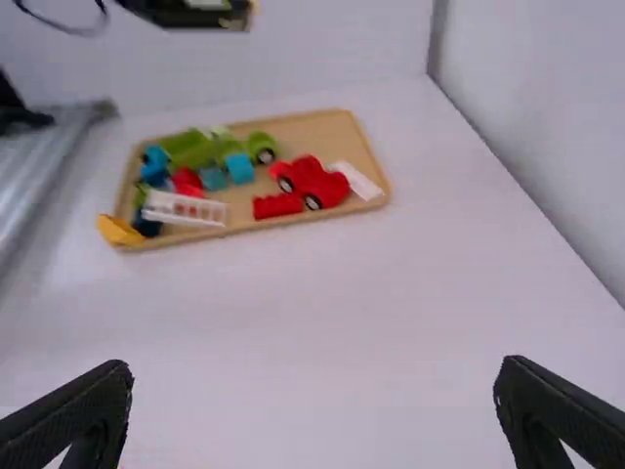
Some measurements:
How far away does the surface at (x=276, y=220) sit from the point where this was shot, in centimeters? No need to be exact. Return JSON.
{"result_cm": 49}
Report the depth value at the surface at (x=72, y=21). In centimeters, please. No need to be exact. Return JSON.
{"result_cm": 63}
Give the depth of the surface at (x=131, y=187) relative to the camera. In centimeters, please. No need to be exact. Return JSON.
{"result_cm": 58}
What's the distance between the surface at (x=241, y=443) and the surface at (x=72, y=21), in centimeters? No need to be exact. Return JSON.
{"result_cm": 71}
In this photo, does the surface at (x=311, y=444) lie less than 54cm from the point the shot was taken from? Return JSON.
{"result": true}
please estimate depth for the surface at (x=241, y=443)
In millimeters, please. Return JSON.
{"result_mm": 319}
